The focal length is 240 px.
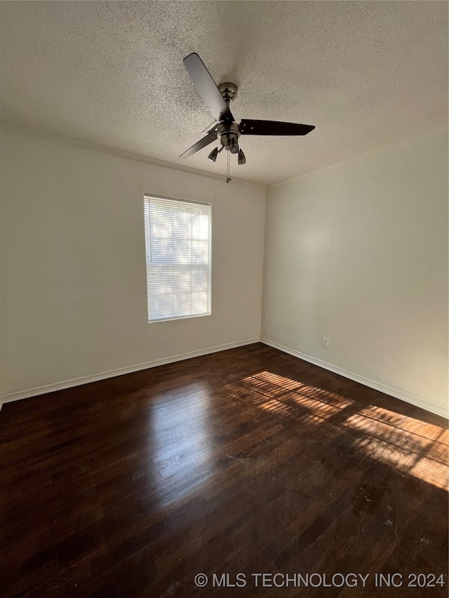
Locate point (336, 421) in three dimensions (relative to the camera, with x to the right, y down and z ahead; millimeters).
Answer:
(988, 1083, 2100)

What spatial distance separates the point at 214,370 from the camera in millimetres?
3045

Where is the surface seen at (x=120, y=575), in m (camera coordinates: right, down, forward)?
(-0.47, 1.24, 1.07)

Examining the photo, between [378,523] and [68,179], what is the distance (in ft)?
11.8

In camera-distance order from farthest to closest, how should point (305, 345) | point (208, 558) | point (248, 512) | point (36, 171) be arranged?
1. point (305, 345)
2. point (36, 171)
3. point (248, 512)
4. point (208, 558)

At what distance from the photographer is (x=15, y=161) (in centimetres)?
214

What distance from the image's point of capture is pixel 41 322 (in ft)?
7.88

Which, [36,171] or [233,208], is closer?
[36,171]

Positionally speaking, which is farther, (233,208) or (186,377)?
(233,208)

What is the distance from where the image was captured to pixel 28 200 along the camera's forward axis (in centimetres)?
223

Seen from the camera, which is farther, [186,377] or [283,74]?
[186,377]

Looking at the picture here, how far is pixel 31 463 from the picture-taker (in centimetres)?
164

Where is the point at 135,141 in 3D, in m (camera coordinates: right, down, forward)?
(-0.90, -1.57, 2.38)

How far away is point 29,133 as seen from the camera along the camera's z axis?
2168 millimetres

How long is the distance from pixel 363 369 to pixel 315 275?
4.20 ft

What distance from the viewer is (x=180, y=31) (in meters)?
1.21

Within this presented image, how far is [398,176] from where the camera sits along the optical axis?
2.33 metres

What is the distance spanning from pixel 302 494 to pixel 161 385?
5.64ft

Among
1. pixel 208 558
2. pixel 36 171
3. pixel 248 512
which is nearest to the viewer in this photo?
pixel 208 558

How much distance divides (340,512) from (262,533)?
47cm

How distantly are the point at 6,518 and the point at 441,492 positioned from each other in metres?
2.51

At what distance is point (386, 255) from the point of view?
2.46 m

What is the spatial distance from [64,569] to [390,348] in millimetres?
2936
